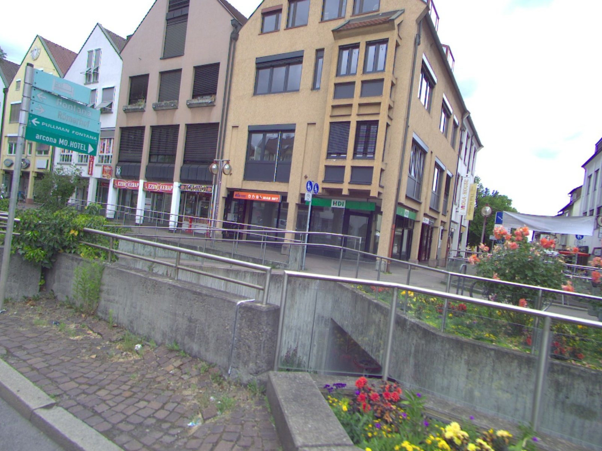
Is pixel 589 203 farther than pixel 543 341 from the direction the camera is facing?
Yes

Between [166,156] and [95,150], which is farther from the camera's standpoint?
[166,156]

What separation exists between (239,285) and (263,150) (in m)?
9.52

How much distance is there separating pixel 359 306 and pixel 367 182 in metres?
8.13

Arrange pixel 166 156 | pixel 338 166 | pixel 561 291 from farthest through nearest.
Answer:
pixel 166 156, pixel 338 166, pixel 561 291

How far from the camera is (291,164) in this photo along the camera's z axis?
725 inches

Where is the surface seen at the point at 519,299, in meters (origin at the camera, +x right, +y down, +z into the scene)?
(3.56, 1.16, 5.93)

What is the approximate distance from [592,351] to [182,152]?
2137 centimetres

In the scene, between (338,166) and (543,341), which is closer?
(543,341)

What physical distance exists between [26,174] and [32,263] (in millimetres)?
43751

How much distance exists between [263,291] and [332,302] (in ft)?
7.66

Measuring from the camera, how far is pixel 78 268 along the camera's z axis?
14.6 feet

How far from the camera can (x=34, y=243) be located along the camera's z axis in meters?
4.94

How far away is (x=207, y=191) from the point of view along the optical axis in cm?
2121

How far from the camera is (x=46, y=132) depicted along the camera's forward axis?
458 cm

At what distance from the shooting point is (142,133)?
2497 cm

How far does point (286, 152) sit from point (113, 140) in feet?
56.1

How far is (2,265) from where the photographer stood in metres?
4.63

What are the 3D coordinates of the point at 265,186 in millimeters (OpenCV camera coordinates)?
(-1820, -1902, 19148)

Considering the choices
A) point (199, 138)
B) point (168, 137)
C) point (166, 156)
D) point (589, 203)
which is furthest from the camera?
point (589, 203)

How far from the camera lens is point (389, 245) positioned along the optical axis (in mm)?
15649

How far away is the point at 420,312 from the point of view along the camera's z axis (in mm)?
6639

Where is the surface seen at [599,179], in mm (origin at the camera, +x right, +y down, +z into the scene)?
(24344, -3648, 29873)
